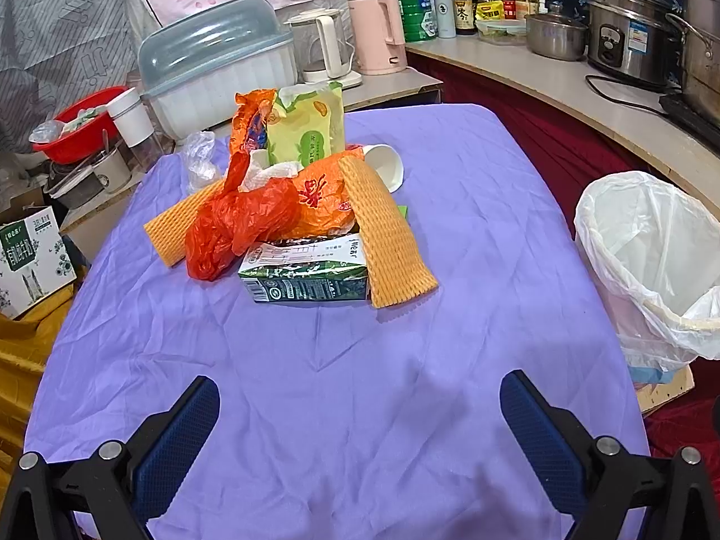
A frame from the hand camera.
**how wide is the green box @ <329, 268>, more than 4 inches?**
No

